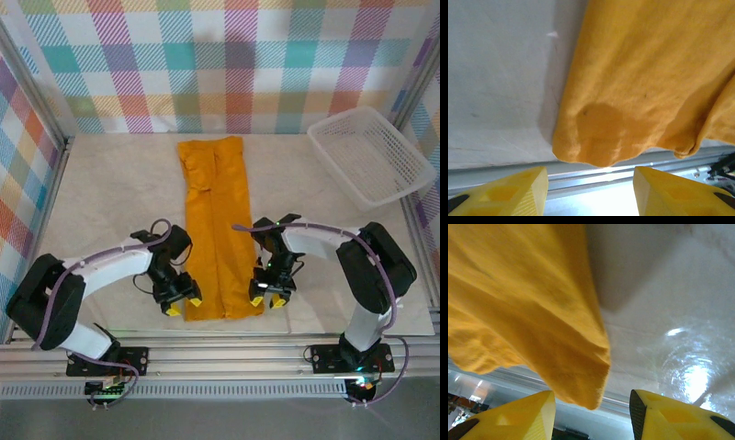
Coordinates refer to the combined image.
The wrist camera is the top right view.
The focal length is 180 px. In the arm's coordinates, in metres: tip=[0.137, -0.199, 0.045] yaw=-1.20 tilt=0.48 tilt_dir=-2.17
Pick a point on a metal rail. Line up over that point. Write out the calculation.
Metal rail: pixel (596, 178)
Where the gripper would land: (578, 137)
Offset right in the image ≈ 0.017 m
Offset up in the image ≈ -0.103 m
Image right, in the arm's axes = (cos(yaw), sin(yaw)) = (cos(-1.20), sin(-1.20)) = (0.362, -0.932)
Image up, in the arm's axes = (-sin(yaw), cos(yaw)) = (0.932, 0.362)
Move = offset right × image right + offset up × image up = 0.017 × (0.362, -0.932) + (-0.103) × (0.932, 0.362) = (-0.090, -0.053) m
Target = tip + move = (0.137, -0.199) + (-0.090, -0.053) = (0.047, -0.252) m
Distance to move = √((-0.090)² + (-0.053)²) = 0.104 m
Lined up before moving (within 0.02 m)? 0.104 ≥ 0.02, so no
